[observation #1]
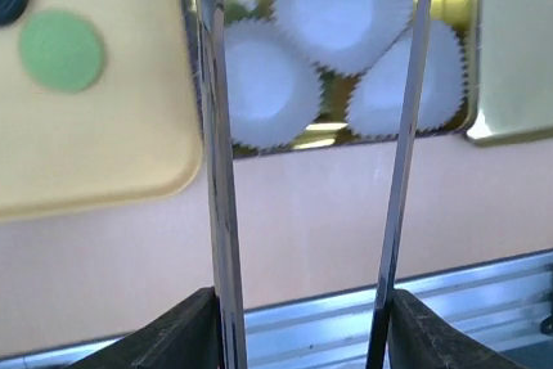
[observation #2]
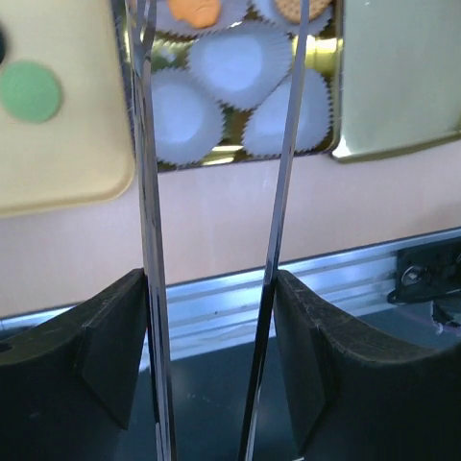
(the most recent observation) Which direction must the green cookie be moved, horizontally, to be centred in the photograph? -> Right.
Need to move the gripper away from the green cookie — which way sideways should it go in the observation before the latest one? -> Right.
